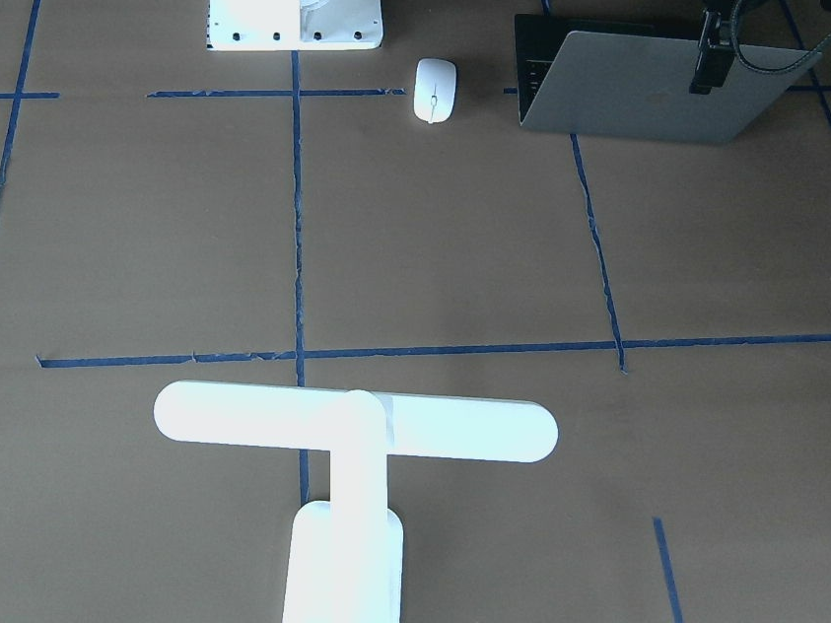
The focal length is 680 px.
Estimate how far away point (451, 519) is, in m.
0.77
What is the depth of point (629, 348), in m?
0.86
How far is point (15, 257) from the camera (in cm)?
87.6
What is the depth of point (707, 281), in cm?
89.7
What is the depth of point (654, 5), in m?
1.11
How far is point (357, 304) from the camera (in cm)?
86.5
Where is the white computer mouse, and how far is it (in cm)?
(434, 101), 97.2 cm
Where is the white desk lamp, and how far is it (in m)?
(346, 552), 0.425 m
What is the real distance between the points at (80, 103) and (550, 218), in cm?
68.1
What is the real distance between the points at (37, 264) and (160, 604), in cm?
44.0
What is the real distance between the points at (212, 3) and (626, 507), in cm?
90.8
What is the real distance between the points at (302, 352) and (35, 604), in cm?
38.9
